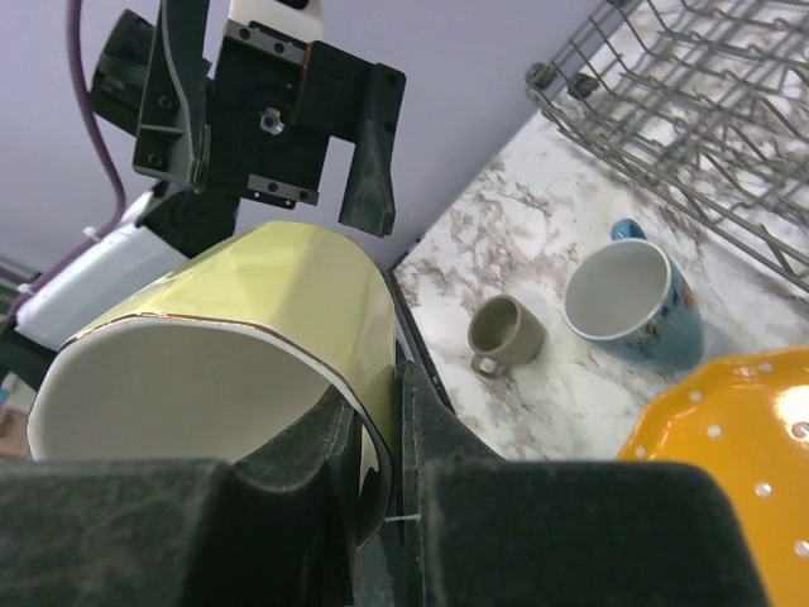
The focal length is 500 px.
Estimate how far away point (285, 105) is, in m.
0.301
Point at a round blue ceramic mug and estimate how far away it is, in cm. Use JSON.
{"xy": [630, 304], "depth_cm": 40.8}
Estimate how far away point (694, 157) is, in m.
0.476
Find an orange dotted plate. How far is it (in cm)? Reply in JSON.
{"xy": [735, 420], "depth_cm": 31.0}
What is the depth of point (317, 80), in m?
0.294
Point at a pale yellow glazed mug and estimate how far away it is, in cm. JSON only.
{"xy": [218, 354], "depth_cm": 14.7}
